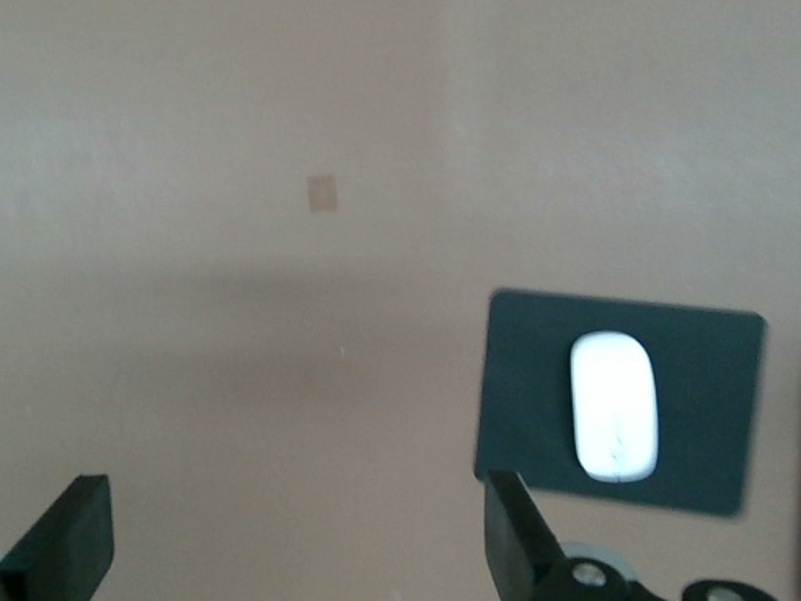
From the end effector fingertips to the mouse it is 40 centimeters.
